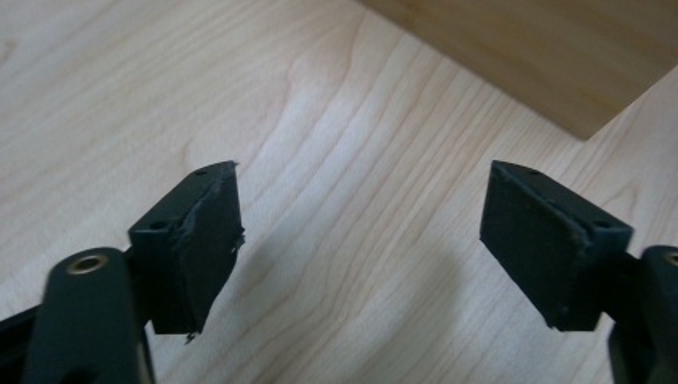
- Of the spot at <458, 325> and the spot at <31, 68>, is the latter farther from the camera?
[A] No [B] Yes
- [B]
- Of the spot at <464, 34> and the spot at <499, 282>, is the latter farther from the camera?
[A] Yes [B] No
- [B]
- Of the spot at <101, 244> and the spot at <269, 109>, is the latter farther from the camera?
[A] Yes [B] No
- [A]
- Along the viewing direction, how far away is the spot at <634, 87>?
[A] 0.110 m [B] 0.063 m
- [A]
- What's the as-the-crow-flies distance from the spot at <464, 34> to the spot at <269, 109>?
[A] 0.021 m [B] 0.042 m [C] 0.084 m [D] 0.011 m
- [C]
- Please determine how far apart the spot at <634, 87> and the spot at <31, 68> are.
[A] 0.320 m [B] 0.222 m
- [B]
